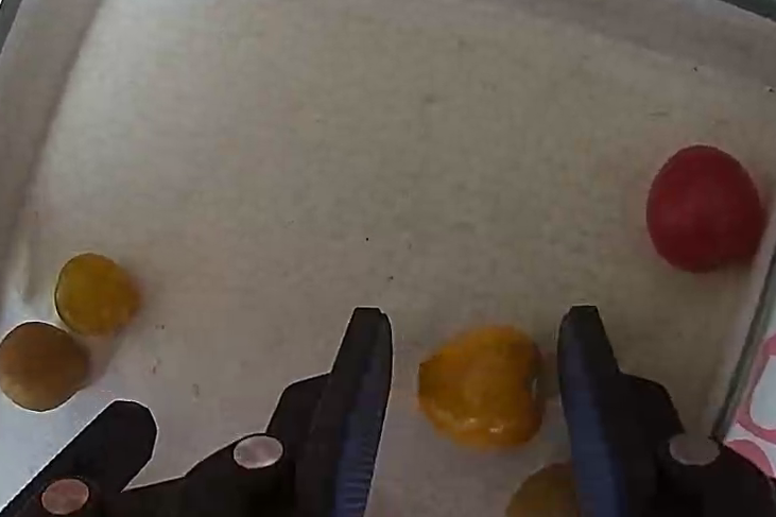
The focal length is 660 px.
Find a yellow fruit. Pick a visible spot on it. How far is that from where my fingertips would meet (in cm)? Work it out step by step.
Where the fingertips would meet: at (476, 344), depth ≈ 12.9 cm
Yellow fruit: at (483, 388), depth ≈ 11.0 cm
Ahead = object depth − fingertip depth = 11.0 − 12.9 = -1.9 cm
Right of the fingertips ≈ 0.1 cm
Down from the fingertips ≈ 0.3 cm
Distance = √(ahead² + right² + down²) = √((-1.9)² + 0.1² + 0.3²) = 1.9 cm
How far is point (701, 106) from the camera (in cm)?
13.1
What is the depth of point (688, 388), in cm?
12.1
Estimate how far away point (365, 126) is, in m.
0.150
